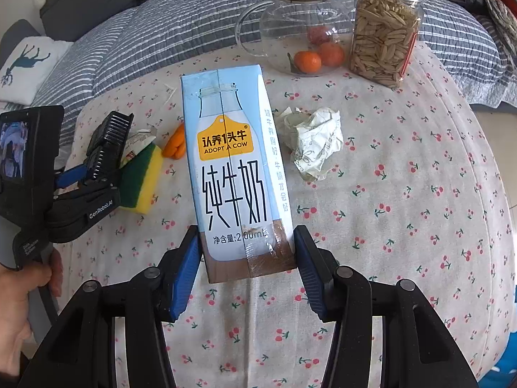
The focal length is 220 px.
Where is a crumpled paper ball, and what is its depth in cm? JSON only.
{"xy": [313, 141], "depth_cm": 19.0}
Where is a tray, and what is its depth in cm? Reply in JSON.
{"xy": [107, 145], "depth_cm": 23.0}
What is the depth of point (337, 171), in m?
0.22
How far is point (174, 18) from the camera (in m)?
0.37
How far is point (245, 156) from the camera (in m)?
0.11
